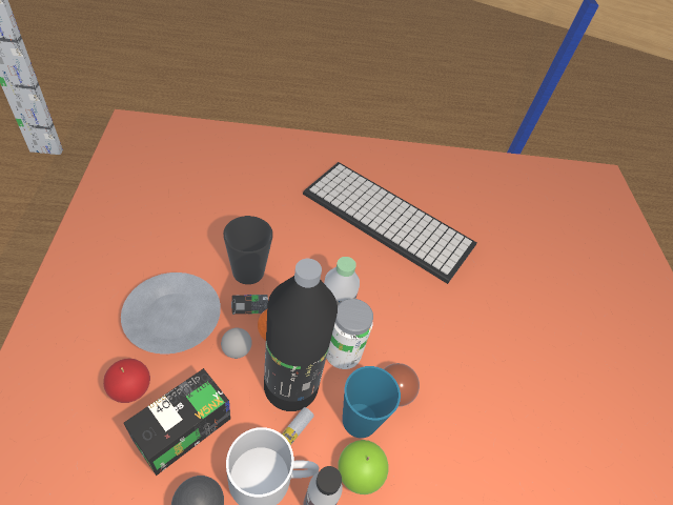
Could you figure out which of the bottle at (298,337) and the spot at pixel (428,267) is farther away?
the spot at pixel (428,267)
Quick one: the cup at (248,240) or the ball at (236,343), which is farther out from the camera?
the cup
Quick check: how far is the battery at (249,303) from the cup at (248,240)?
12.4 centimeters
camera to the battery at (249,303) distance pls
85.8 centimeters
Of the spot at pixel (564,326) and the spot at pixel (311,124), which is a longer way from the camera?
the spot at pixel (311,124)
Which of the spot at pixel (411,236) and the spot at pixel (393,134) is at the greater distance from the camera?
the spot at pixel (393,134)
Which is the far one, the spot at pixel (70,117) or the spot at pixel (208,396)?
the spot at pixel (70,117)
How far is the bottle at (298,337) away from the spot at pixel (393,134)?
203.9 centimeters
